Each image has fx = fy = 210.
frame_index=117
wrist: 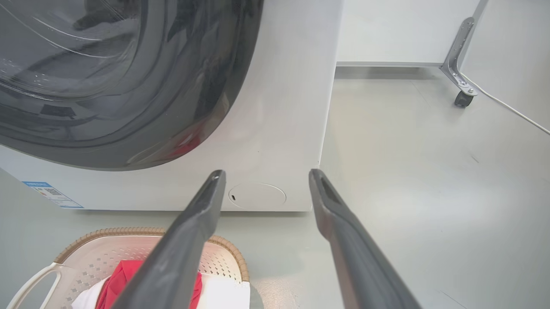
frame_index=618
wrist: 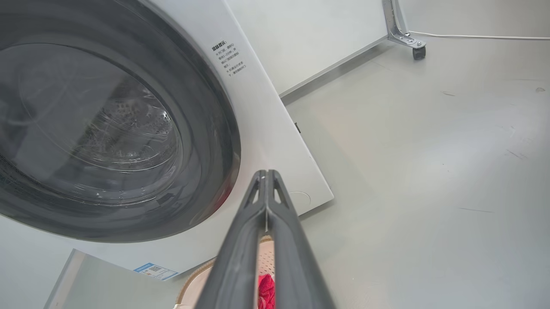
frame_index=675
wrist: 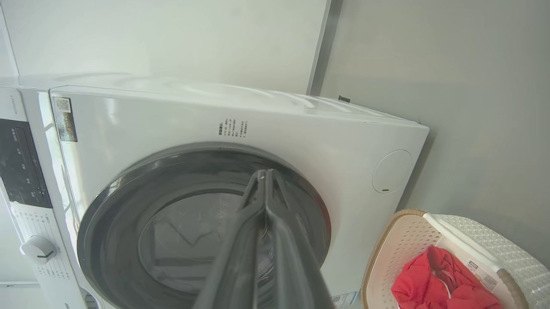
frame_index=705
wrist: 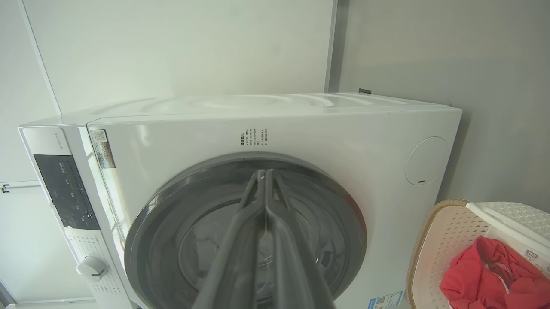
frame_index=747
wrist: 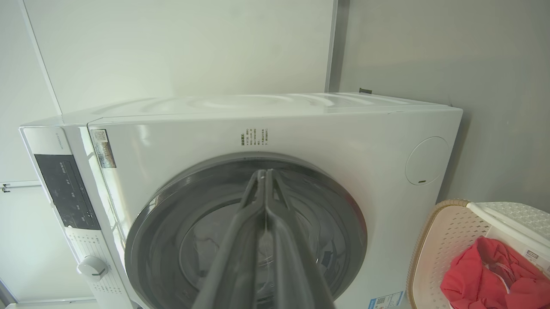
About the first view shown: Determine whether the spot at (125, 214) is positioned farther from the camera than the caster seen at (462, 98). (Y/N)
N.
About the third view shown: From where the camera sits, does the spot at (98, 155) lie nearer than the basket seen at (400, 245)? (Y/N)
Y.
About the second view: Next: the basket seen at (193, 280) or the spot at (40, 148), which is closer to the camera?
The spot at (40, 148).
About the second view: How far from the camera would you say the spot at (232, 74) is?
31.9 centimeters.
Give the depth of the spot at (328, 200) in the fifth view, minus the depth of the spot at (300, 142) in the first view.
8.8 centimeters.
